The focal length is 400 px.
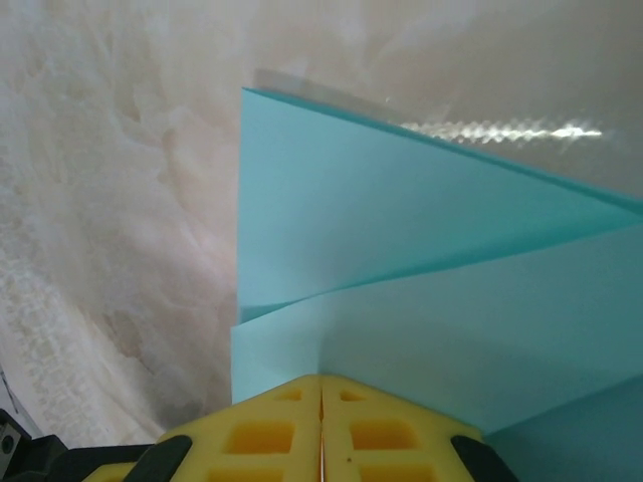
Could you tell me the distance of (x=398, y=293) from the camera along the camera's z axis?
7.2 cm

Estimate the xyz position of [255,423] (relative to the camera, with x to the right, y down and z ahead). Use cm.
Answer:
(-1.2, 3.2, 7.0)

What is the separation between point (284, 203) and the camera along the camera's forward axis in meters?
0.09

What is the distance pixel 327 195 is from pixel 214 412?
10.2cm

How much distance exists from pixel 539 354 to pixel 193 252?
0.299 feet

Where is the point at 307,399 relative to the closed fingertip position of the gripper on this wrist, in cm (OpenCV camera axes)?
(-0.3, -0.6, -1.7)

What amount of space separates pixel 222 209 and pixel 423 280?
5.5cm

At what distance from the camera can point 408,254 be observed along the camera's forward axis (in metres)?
0.07

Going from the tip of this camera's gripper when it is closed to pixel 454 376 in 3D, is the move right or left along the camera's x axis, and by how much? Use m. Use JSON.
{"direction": "right", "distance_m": 0.023}

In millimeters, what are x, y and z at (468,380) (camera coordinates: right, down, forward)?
(25, 23, 68)

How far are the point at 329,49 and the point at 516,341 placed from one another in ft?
0.18

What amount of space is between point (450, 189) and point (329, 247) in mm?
28

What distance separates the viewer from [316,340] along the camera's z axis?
0.09 metres

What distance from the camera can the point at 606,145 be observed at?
1.83 inches

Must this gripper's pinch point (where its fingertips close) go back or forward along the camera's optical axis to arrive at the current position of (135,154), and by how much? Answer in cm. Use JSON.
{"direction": "forward", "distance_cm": 2.7}

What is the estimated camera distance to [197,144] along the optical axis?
98 millimetres

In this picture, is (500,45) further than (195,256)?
No

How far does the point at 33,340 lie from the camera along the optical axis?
0.33 metres

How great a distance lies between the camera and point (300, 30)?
6.9 cm

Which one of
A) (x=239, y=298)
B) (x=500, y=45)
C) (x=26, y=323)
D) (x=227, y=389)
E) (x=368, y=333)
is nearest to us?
(x=500, y=45)

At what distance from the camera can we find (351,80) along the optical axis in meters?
0.07

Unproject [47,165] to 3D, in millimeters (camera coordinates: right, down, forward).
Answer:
(-122, -36, 174)

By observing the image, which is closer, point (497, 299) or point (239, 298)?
point (497, 299)

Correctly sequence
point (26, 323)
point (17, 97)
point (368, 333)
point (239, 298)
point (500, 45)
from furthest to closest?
point (26, 323)
point (17, 97)
point (239, 298)
point (368, 333)
point (500, 45)

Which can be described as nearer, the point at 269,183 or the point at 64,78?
the point at 269,183

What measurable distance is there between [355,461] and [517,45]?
61mm

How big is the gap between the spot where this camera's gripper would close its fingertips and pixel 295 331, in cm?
1.6
